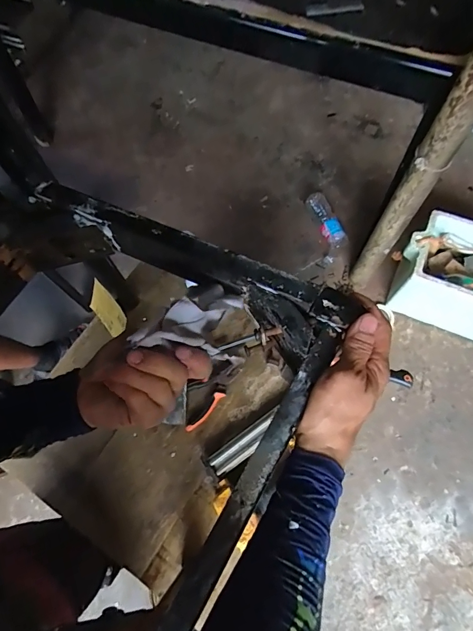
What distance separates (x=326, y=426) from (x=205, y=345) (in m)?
0.131

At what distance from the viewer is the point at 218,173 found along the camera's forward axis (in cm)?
154.9

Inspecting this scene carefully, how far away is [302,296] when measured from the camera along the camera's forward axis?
0.367 m

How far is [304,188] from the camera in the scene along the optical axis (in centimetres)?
155.5

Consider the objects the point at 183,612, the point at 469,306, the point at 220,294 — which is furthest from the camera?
the point at 469,306

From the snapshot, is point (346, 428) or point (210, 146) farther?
point (210, 146)

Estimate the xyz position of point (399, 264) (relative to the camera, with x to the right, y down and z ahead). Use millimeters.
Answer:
(547, -172, 1277)

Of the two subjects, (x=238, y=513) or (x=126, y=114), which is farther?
(x=126, y=114)

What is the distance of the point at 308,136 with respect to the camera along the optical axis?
159.9 cm

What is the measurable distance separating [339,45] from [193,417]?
82.3 centimetres

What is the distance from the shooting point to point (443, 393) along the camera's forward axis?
1268 mm

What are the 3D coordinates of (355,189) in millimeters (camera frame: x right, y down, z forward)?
(479, -506, 1526)

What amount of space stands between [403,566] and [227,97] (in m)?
1.877

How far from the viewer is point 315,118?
1.622 meters

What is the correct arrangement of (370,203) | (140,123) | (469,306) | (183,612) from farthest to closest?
(140,123) > (370,203) > (469,306) > (183,612)

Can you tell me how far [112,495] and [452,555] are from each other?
105.3cm

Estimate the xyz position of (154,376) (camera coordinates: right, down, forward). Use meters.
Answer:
(-0.070, 0.053, 0.327)

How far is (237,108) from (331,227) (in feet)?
2.331

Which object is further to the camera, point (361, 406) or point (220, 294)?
point (220, 294)

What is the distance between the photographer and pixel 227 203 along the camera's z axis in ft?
5.102

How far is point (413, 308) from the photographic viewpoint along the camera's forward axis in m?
1.249

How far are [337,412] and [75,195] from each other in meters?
0.353

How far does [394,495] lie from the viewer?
1.189 metres
